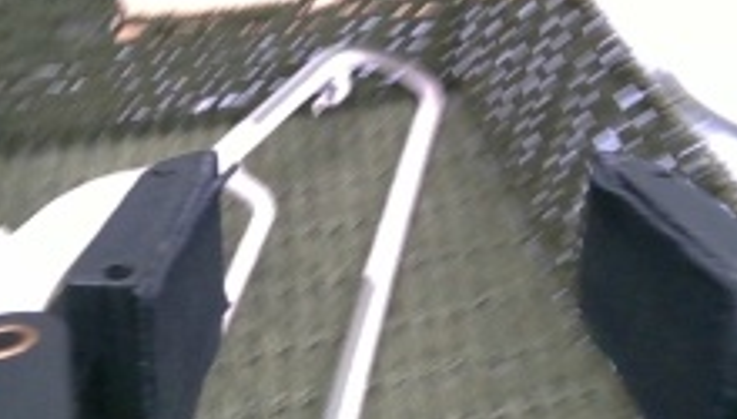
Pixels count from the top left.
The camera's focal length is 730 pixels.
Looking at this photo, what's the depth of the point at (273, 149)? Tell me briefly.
The point at (273, 149) sits 14.0 in from the camera.
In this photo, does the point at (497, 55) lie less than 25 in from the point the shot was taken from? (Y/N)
Y
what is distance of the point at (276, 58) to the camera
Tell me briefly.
The z-distance from the camera to the point at (276, 58) is 13.8 in.
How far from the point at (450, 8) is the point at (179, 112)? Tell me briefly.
The Euclidean distance from the point at (179, 112) to the point at (450, 8) measures 5.7 in.
